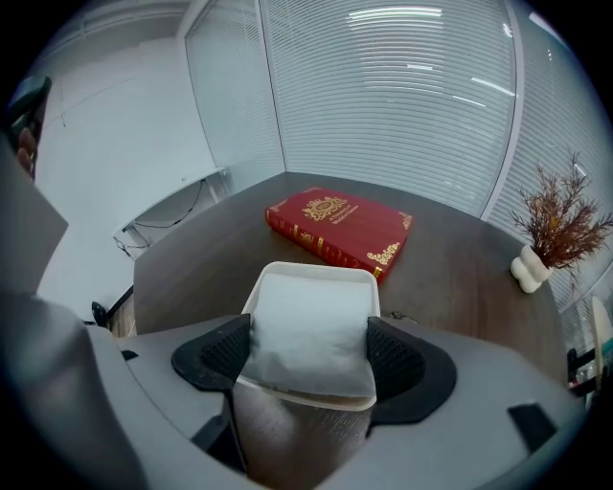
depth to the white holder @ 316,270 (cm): 15.9
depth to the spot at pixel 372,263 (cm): 17.5
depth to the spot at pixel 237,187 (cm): 135.8
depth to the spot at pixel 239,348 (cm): 6.9
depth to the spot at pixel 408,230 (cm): 21.5
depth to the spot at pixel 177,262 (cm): 28.6
